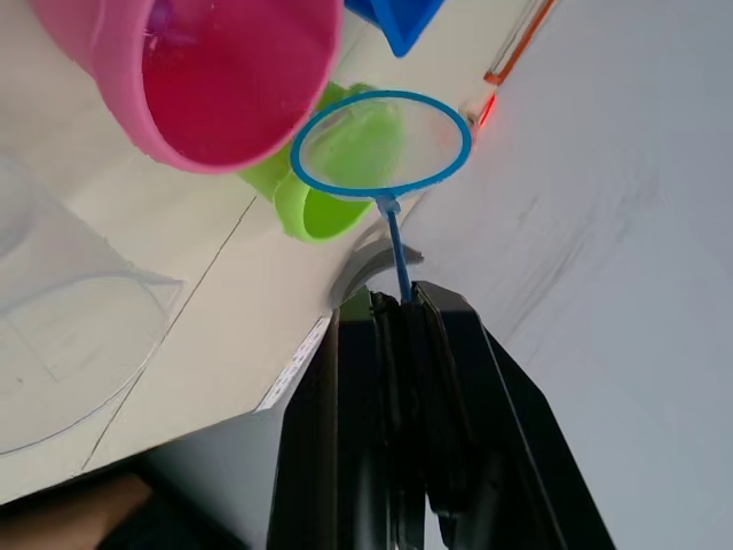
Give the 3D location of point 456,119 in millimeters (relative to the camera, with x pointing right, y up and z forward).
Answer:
(42, 71, 207)

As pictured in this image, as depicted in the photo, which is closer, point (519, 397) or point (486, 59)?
point (519, 397)

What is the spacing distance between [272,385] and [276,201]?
517mm

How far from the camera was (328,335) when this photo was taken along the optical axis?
74 millimetres

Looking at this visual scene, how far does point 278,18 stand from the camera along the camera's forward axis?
20.9cm

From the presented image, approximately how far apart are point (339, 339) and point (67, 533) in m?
0.983

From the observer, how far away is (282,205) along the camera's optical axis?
295mm

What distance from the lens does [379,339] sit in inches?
2.84

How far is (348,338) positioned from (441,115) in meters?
0.166

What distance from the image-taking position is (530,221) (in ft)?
2.340

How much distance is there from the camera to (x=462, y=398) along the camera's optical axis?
0.202 feet

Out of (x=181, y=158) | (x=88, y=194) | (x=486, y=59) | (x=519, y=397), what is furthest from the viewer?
(x=486, y=59)

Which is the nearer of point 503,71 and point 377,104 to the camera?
point 377,104

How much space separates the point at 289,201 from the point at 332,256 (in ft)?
1.045

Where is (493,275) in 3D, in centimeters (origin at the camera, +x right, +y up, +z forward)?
(20.5, -0.6, 72.8)

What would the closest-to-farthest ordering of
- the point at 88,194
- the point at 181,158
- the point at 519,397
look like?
1. the point at 519,397
2. the point at 181,158
3. the point at 88,194

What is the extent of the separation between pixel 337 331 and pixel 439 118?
0.163 metres

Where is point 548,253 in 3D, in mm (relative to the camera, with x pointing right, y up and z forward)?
(285, 28, 702)

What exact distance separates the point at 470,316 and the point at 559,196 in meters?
0.701

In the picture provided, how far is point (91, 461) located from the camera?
1.472ft

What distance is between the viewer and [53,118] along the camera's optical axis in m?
0.214

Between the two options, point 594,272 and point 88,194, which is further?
point 594,272

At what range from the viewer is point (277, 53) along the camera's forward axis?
21.3 centimetres
